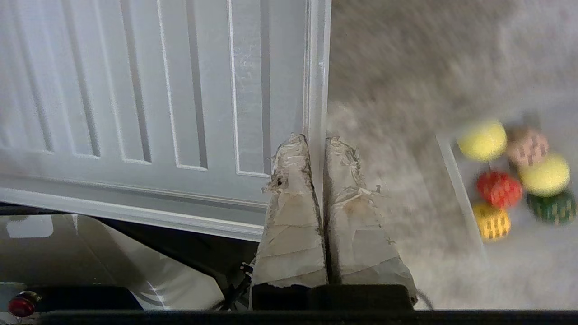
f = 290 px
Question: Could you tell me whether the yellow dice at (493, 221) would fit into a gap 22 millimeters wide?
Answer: No

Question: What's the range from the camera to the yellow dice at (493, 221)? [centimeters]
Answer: 47.5 centimeters

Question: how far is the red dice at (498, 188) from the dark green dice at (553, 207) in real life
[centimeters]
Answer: 10.5 centimeters

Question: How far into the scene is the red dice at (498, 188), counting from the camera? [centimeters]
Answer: 45.6 centimeters

